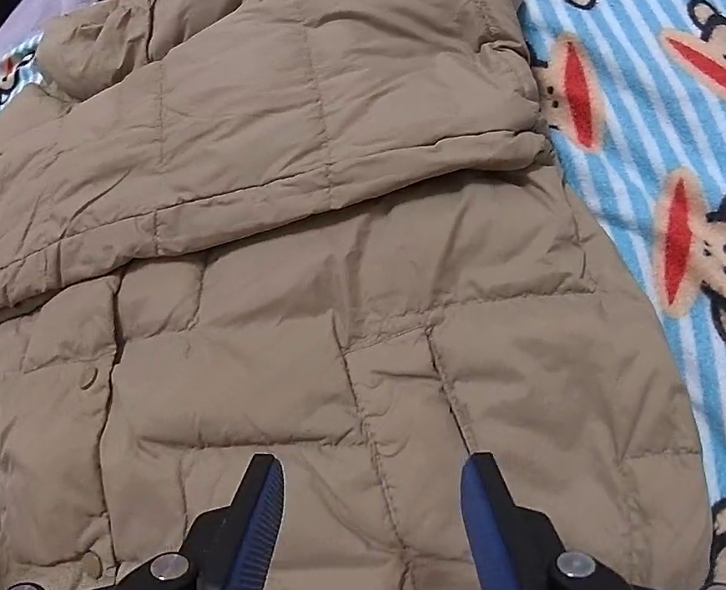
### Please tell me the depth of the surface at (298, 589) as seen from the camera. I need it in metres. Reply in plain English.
The distance between the lens and the surface at (298, 589) is 0.191 m.

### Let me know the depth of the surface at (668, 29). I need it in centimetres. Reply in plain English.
The surface at (668, 29) has a depth from the camera of 22.0 cm.

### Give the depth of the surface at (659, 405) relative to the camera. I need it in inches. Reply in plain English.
The range from the camera to the surface at (659, 405) is 6.6 in.

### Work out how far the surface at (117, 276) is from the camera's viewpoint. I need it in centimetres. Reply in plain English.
The depth of the surface at (117, 276) is 28.2 cm.

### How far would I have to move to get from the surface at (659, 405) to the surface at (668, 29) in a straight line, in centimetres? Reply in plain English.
Straight-line distance, the surface at (659, 405) to the surface at (668, 29): 20.7 cm.

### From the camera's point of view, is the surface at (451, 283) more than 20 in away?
No.

